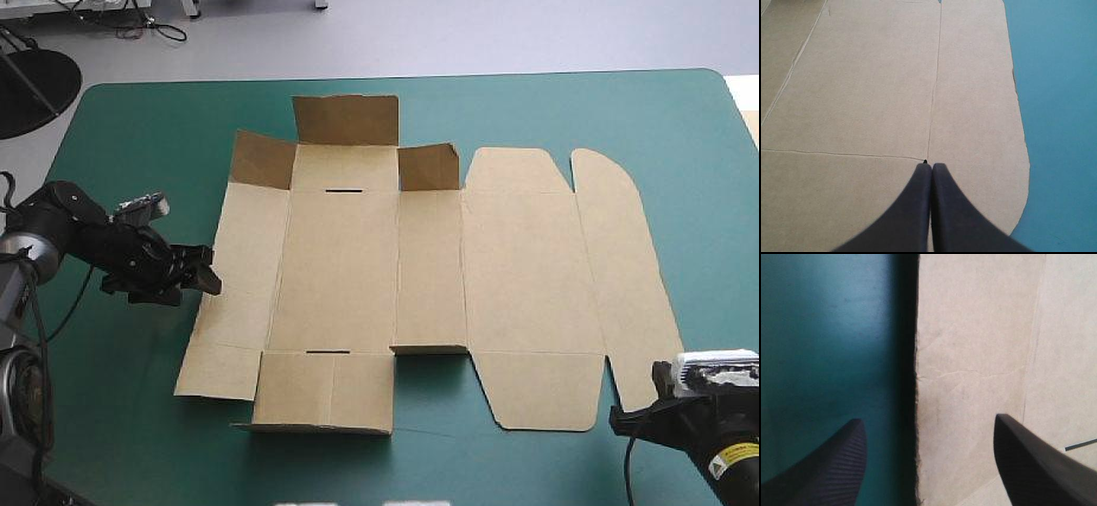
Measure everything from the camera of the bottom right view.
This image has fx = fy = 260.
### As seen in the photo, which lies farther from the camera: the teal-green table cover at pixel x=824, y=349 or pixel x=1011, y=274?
pixel x=1011, y=274

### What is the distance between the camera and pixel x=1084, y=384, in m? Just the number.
0.224

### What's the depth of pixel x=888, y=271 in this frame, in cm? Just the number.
13.9

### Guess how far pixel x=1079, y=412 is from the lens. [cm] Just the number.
23.1

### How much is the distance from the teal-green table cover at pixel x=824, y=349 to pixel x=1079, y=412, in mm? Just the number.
216

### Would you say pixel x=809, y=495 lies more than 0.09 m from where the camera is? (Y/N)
N.

